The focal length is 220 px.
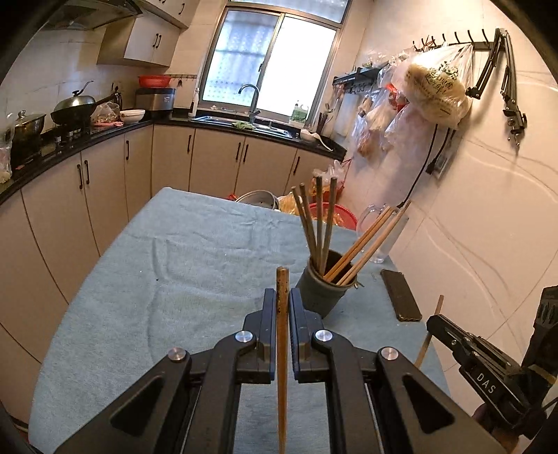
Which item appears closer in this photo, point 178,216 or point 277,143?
point 178,216

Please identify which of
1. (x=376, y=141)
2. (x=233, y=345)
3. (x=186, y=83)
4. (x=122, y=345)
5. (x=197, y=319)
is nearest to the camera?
(x=233, y=345)

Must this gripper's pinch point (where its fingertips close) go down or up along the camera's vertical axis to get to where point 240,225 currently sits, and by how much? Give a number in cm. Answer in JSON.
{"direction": "up", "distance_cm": 6.9}

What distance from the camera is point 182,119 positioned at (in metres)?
1.246

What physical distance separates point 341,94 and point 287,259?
1.661m

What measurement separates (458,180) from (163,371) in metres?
0.735

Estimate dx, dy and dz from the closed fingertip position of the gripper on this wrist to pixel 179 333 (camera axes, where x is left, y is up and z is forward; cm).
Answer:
(13.9, -9.5, 12.4)

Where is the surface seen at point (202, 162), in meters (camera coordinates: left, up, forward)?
(0.558, 0.559, 1.413)

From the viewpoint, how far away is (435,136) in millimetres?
533

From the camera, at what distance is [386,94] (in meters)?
0.702

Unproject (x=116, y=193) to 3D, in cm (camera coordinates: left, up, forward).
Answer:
(100.9, 28.6, 102.4)

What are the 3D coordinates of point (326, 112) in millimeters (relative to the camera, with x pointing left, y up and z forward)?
(-410, 1103, 1583)

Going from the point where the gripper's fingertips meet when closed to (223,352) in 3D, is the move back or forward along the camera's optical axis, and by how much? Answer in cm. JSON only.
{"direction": "back", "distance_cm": 6.5}

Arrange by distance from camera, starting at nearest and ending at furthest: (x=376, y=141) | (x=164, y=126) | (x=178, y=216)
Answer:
1. (x=178, y=216)
2. (x=376, y=141)
3. (x=164, y=126)

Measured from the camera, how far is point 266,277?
1.300 feet

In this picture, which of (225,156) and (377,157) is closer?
(377,157)

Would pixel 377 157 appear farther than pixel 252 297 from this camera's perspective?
Yes

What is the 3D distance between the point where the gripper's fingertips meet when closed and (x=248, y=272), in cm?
26.8

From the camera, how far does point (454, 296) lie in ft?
1.367

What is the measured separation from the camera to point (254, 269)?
40.3 centimetres

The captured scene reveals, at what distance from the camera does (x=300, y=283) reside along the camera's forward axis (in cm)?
33.4

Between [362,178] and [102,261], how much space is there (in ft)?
3.884

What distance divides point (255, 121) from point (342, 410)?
1979 millimetres

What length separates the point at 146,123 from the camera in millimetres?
1089

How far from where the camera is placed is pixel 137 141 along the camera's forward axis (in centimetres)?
107.5

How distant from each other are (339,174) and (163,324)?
1216mm

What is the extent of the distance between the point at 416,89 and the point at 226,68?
6.062ft
